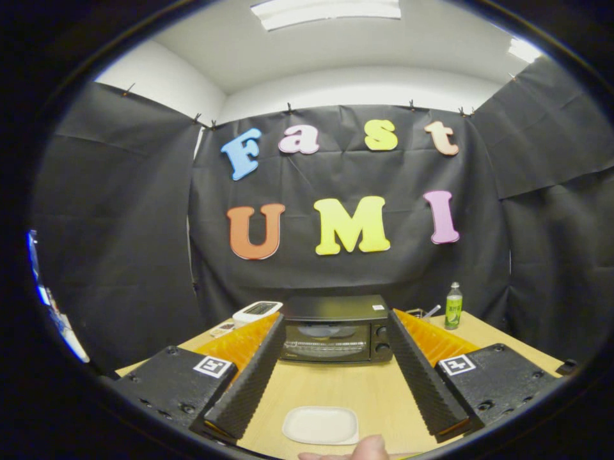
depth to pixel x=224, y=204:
116.4 cm
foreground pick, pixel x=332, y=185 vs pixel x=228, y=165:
pixel x=332, y=185
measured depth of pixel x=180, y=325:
87.0 cm
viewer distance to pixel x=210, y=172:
120.9 cm
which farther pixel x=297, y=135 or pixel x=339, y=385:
pixel x=297, y=135
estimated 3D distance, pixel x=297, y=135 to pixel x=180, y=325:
141.1 cm
